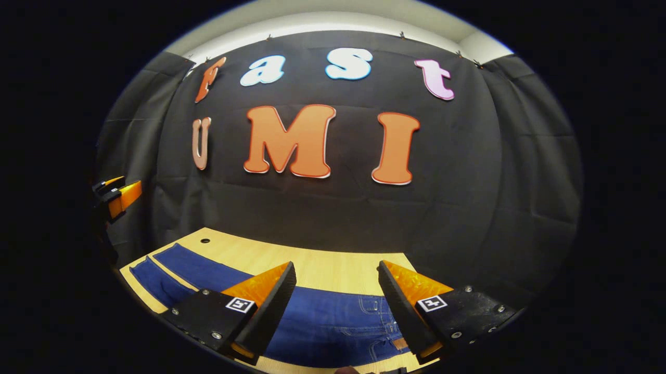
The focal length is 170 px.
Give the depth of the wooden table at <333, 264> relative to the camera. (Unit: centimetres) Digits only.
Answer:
62.8
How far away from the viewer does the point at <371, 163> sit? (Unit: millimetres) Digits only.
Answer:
627
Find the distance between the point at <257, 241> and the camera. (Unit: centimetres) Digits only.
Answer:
73.5
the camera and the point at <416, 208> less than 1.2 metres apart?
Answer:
Yep
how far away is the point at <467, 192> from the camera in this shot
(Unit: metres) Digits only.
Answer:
0.640
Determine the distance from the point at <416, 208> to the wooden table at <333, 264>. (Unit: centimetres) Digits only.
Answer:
45.5
